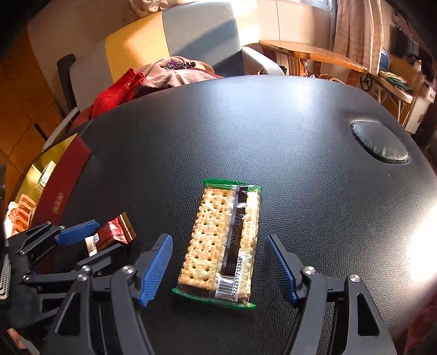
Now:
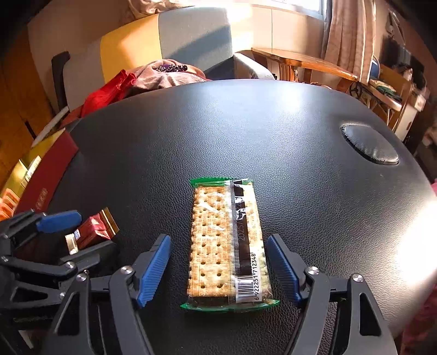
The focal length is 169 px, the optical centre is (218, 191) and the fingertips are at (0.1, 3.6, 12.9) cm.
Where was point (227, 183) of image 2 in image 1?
[233, 187]
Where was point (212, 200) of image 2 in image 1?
[217, 202]
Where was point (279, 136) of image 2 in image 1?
[288, 136]
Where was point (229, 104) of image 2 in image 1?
[238, 104]
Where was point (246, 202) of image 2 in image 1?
[247, 209]
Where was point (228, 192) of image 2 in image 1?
[233, 196]
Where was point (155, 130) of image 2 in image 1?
[166, 132]
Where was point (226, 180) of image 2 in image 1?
[233, 185]
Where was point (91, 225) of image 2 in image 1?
[109, 230]
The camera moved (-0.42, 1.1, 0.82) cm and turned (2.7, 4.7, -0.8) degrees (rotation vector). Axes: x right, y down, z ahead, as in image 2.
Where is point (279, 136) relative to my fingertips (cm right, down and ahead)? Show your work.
Match in image 1: (288, 136)
Lens distortion: significant, but it mostly cancels in the depth
With the camera's turn undone = (288, 136) rotated by (-2.7, -4.7, 0.8) degrees = (272, 147)
Parallax in y = 147 - 136 = 11 px
Pixels from centre = 147 - 191 = -44 px
Depth = (focal length * move down - pixels from centre * move ahead) / parallax = (169 * 1.1 - (-44) * 0.82) / 11 = (185.9 - (-36.08)) / 11 = 221.98 / 11 = 20.2 cm
Right of the camera ~ 8.1 cm
Down from the camera ~ -7.2 cm
From the fingertips = (right, down, depth) - fingertips = (8.1, -7.2, 20.2) - (0.1, 3.6, 12.9) = (8.0, -10.8, 7.3) cm
Between the fingers? no
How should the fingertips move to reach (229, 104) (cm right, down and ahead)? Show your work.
Match in image 1: (238, 104)
Lens distortion: too large to triangulate
Depth ~ 26.3 cm
Right of the camera ~ 2.0 cm
Down from the camera ~ -15.0 cm
From the fingertips = (right, down, depth) - fingertips = (2.0, -15.0, 26.3) - (0.1, 3.6, 12.9) = (1.9, -18.6, 13.4) cm
Between the fingers? no
